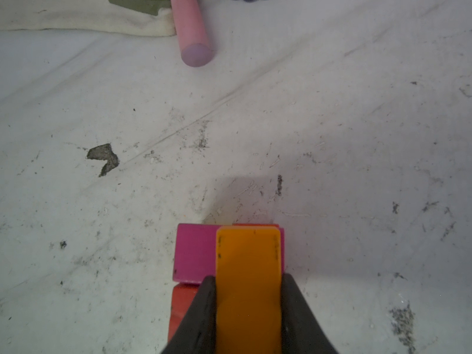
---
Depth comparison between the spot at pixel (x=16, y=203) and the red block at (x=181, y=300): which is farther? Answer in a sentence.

Between the spot at pixel (x=16, y=203) and the red block at (x=181, y=300), the greater distance from the camera belongs to the spot at pixel (x=16, y=203).

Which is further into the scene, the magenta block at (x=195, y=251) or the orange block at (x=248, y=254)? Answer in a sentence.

Of the magenta block at (x=195, y=251) and the orange block at (x=248, y=254), the more remote from the camera is the magenta block.

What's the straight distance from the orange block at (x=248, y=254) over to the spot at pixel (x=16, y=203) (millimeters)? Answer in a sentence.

The distance separating the orange block at (x=248, y=254) and the spot at pixel (x=16, y=203) is roughly 221 millimetres.

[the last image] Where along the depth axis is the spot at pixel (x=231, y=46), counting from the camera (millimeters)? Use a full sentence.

The distance between the camera and the spot at pixel (x=231, y=46) comes out to 182 millimetres.

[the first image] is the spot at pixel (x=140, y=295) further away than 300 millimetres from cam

no

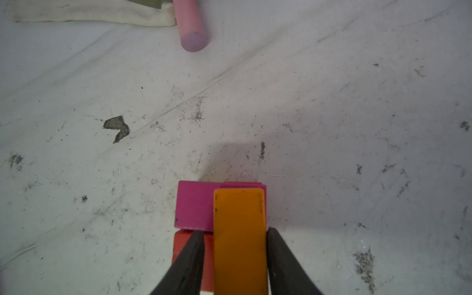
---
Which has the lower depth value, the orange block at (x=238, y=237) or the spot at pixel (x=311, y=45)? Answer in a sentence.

The nearer to the camera, of the orange block at (x=238, y=237) and the spot at pixel (x=311, y=45), is the orange block at (x=238, y=237).

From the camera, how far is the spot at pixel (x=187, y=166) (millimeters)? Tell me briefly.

The depth of the spot at pixel (x=187, y=166) is 160 millimetres.

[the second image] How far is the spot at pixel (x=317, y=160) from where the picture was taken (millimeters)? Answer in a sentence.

The z-distance from the camera to the spot at pixel (x=317, y=160) is 149 millimetres.

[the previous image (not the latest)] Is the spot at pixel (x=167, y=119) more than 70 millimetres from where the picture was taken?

yes

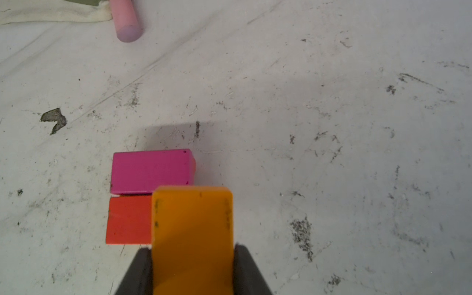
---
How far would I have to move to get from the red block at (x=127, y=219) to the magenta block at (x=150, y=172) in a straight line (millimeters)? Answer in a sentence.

The distance from the red block at (x=127, y=219) to the magenta block at (x=150, y=172) is 34 millimetres.

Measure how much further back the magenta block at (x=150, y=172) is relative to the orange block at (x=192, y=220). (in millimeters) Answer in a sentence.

The depth offset of the magenta block at (x=150, y=172) relative to the orange block at (x=192, y=220) is 86 millimetres.

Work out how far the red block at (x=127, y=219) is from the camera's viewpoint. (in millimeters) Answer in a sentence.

The estimated depth of the red block at (x=127, y=219) from the camera is 169 millimetres.

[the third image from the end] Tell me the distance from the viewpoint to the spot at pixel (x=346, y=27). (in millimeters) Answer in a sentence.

The spot at pixel (x=346, y=27) appears at a camera distance of 168 millimetres.

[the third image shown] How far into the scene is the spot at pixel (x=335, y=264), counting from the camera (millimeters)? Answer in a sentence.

The range from the camera to the spot at pixel (x=335, y=264) is 208 millimetres.

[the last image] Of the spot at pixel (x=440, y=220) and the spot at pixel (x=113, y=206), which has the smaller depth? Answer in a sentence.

Between the spot at pixel (x=440, y=220) and the spot at pixel (x=113, y=206), the one more in the foreground is the spot at pixel (x=113, y=206).

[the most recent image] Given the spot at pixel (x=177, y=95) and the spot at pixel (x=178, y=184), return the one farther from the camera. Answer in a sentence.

Between the spot at pixel (x=178, y=184) and the spot at pixel (x=177, y=95), the one that lies farther from the camera is the spot at pixel (x=177, y=95).

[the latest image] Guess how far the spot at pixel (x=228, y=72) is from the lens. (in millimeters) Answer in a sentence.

The spot at pixel (x=228, y=72) appears at a camera distance of 244 millimetres.

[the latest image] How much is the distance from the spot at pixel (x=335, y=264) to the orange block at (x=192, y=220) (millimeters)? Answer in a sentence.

As the crow flies, the spot at pixel (x=335, y=264) to the orange block at (x=192, y=220) is 155 millimetres.

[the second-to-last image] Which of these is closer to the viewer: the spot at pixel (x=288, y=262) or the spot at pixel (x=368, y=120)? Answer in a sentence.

Between the spot at pixel (x=288, y=262) and the spot at pixel (x=368, y=120), the lens is nearest to the spot at pixel (x=288, y=262).

